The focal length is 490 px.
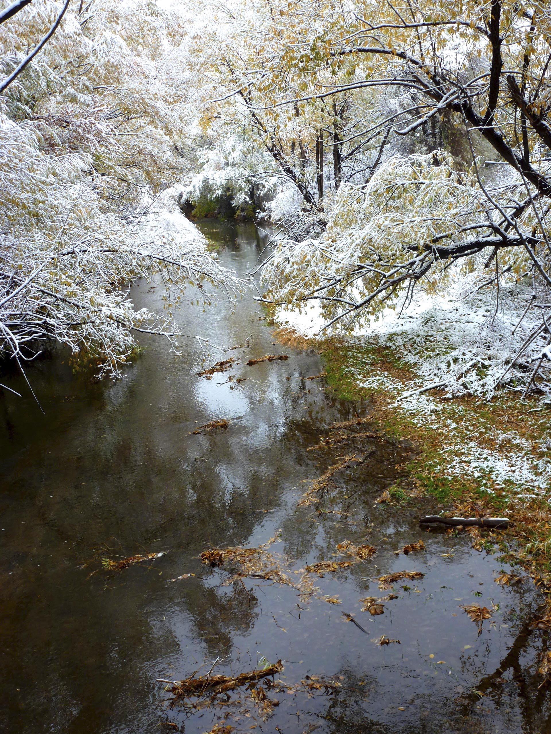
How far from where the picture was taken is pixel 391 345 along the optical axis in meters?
8.99

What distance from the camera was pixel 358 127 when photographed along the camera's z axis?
11.4 m

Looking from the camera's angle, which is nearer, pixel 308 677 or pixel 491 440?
pixel 308 677

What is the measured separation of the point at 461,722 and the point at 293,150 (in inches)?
558

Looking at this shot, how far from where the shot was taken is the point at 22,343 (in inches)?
394

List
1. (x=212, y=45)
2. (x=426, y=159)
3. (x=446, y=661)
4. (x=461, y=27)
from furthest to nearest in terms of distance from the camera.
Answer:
(x=212, y=45) → (x=426, y=159) → (x=461, y=27) → (x=446, y=661)

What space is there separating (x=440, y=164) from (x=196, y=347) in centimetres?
592

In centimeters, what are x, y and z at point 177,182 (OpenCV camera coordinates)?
(-330, -620, 1642)

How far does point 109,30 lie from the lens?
1148 centimetres

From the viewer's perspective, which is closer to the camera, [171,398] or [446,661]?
[446,661]

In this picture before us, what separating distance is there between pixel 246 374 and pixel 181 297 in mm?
7599

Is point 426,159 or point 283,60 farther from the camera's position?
point 426,159

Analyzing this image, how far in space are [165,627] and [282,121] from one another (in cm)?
920

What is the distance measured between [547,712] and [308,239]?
856cm

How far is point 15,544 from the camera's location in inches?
196

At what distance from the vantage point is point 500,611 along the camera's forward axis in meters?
3.50

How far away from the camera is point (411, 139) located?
43.3 feet

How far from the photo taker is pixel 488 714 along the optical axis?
282 cm

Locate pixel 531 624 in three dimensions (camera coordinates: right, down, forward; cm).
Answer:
(176, 177, 337)

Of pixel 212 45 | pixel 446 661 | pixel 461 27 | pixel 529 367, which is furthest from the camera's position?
pixel 212 45

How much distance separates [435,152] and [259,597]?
7.26 m

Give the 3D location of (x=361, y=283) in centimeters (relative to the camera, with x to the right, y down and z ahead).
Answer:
(179, -174, 1020)

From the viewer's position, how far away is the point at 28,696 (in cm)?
330
